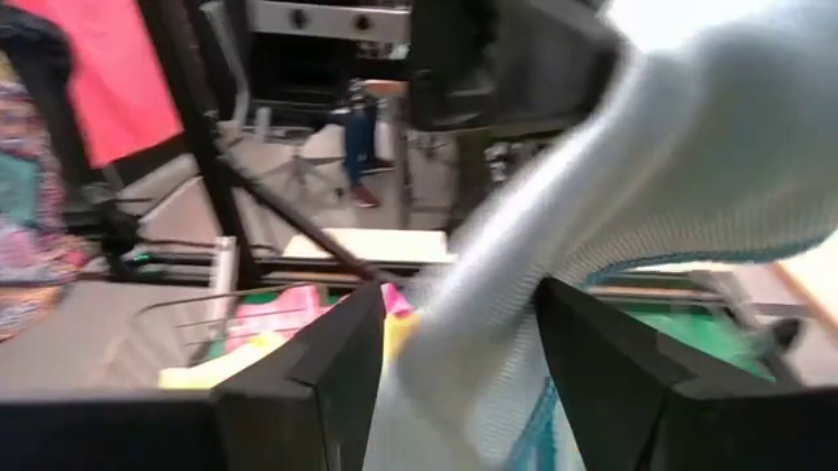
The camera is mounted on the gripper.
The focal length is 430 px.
In its own frame, the gripper should go toward the towel seen at (x=688, y=178) by 0.055 metres to the right and 0.033 metres up.
